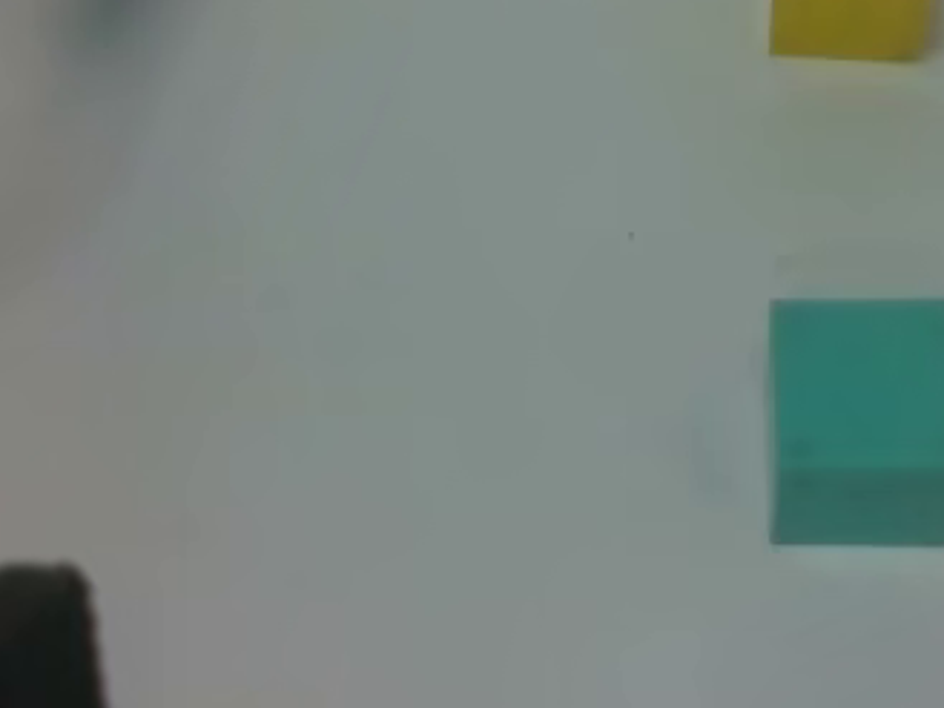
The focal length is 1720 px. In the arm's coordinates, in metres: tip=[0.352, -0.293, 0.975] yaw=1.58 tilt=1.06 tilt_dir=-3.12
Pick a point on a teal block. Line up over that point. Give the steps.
Teal block: pixel (867, 419)
Going straight down, the gripper lands: below the picture
Offset right in the picture ≈ 0.048 m
Offset up in the picture ≈ 0.136 m
Picture right, in the arm's axes = (cos(yaw), sin(yaw)) = (cos(1.58), sin(1.58)) = (-0.009, 1.000)
Picture up, in the arm's axes = (-sin(yaw), cos(yaw)) = (-1.000, -0.009)
Move = offset right · picture right + offset up · picture up = 0.048 · (-0.009, 1.000) + 0.136 · (-1.000, -0.009) = (-0.136, 0.047) m
Goal = tip + move = (0.352, -0.293) + (-0.136, 0.047) = (0.216, -0.246) m
Distance to move = √((-0.136)² + 0.047²) = 0.144 m
Already lined up (within 0.02 m)? 0.144 ≥ 0.02, so no
